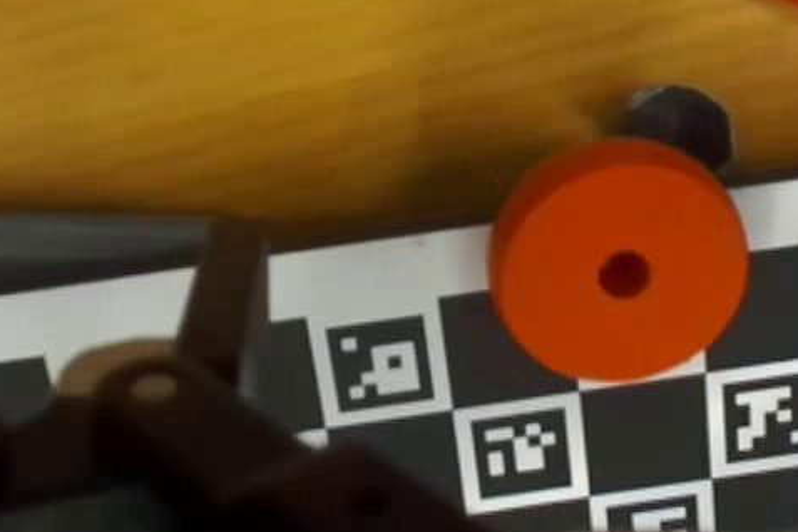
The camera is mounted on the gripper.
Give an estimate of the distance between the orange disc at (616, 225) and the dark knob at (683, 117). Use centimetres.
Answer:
2.7 cm
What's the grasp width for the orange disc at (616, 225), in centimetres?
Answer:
3.7 cm
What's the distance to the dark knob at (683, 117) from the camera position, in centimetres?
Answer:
19.0 cm
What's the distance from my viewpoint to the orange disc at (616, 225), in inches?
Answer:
6.8 in
